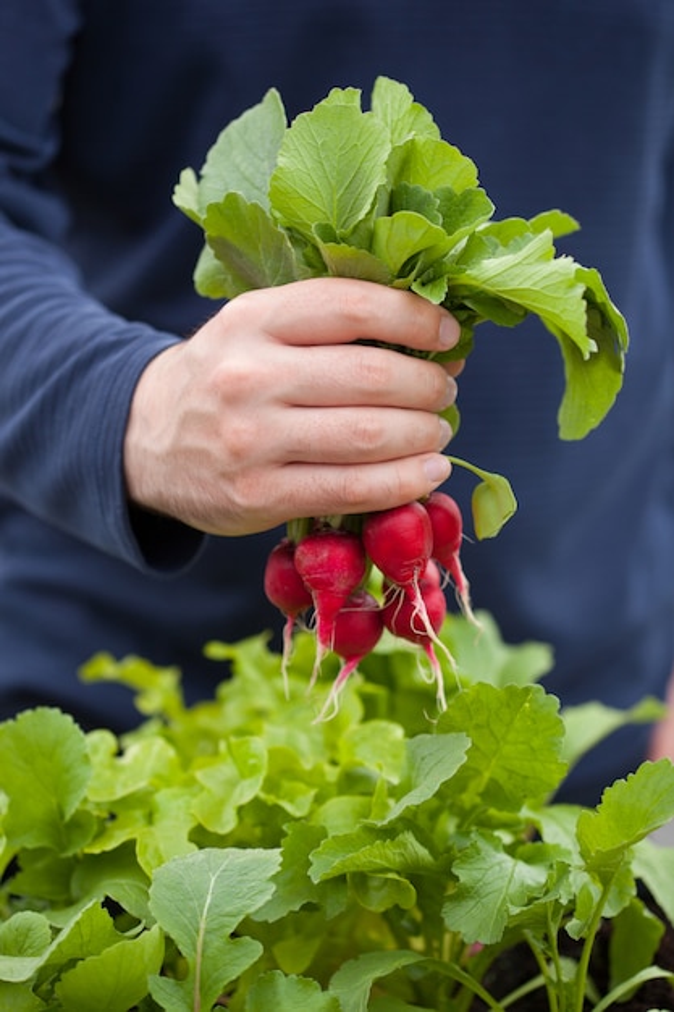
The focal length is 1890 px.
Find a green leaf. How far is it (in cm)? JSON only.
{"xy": [595, 369], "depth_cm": 66.8}
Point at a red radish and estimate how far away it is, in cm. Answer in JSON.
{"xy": [404, 558], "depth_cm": 65.1}
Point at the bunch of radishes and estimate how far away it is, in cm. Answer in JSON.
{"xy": [346, 584], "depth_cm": 66.4}
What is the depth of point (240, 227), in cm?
65.4
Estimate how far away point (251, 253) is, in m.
0.668
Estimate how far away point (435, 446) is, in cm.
67.5
